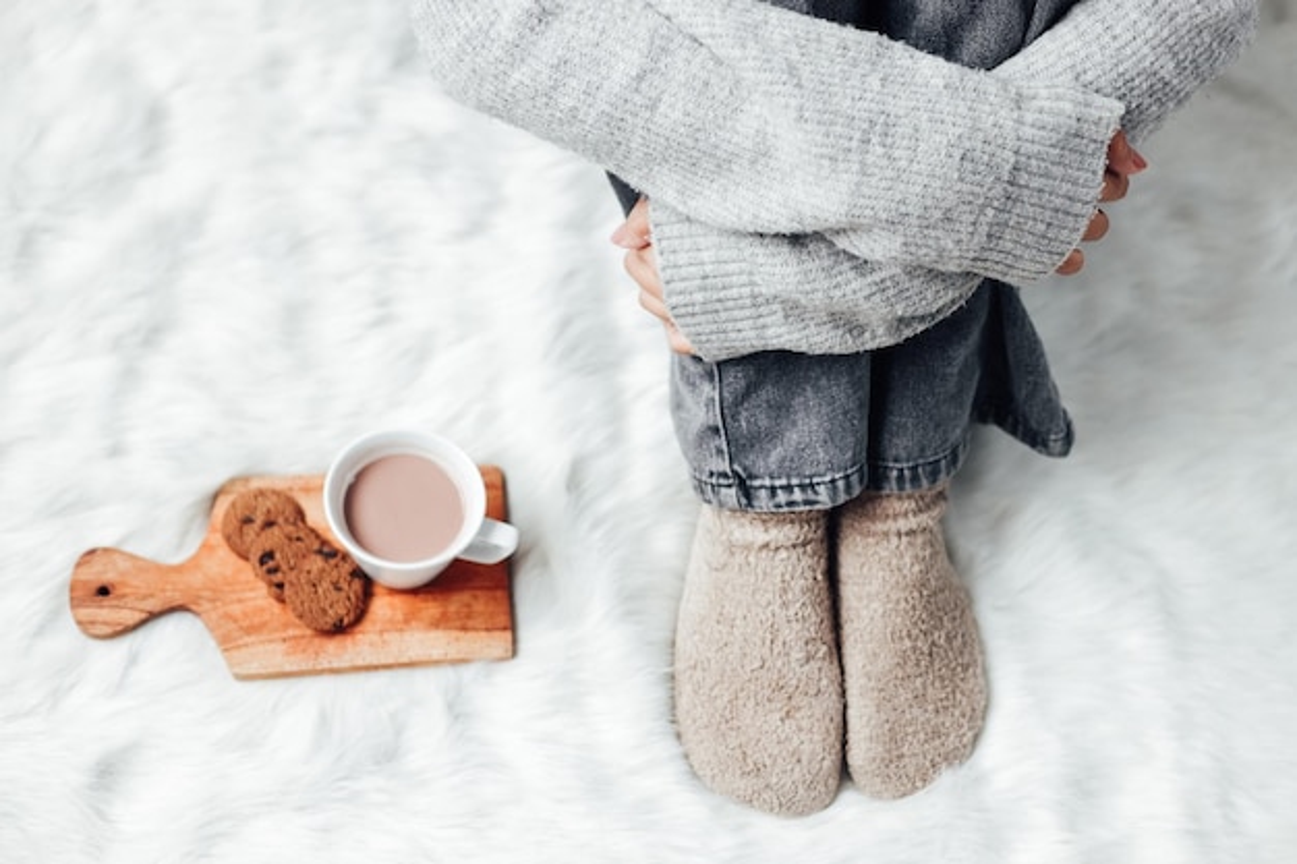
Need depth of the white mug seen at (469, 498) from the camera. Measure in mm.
1273mm
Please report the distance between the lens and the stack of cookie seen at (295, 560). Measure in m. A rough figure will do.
1.29m
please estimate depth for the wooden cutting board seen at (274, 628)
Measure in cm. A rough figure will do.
129cm
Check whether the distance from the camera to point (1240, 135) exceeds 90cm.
yes
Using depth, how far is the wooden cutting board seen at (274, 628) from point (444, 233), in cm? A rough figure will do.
29cm
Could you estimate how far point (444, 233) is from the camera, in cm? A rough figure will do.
139cm
